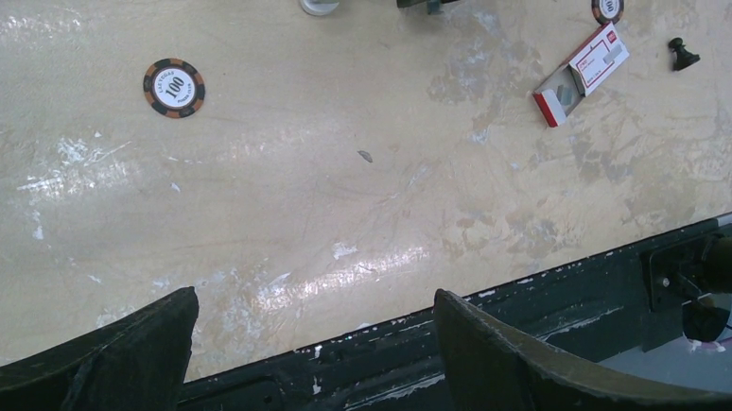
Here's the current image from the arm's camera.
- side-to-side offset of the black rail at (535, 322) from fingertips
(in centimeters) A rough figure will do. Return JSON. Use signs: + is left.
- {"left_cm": -20}
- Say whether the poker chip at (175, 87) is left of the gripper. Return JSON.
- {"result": true}
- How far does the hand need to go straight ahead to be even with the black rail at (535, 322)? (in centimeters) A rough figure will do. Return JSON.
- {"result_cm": 12}
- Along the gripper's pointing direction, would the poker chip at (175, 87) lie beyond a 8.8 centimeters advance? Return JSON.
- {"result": true}
